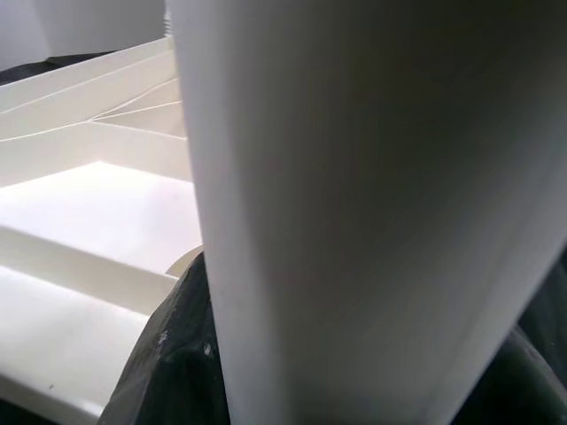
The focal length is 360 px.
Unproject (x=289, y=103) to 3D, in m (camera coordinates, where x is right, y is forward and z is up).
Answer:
(0.001, 0.037, 0.011)

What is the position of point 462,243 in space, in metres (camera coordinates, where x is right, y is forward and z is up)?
(0.021, 0.043, -0.004)

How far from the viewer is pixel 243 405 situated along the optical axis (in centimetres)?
6.3

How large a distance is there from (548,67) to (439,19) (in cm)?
1.2

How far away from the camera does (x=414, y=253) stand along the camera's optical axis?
0.042m

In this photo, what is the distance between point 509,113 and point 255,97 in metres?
0.025

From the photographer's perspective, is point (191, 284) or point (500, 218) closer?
point (500, 218)

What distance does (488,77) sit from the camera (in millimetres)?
33

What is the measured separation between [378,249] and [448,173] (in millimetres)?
11

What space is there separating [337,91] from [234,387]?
0.175 feet

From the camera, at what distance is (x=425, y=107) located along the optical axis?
0.034m

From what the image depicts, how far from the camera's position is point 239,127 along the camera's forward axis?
0.040 meters

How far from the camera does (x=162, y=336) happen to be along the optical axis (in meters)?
0.061

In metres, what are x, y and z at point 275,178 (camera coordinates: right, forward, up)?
(-0.001, 0.040, 0.003)

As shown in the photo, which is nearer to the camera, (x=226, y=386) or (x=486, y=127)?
(x=486, y=127)

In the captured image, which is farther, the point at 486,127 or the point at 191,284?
the point at 191,284

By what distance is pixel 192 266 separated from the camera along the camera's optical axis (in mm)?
73

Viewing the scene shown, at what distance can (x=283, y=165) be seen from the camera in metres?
0.039

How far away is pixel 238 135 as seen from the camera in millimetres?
41
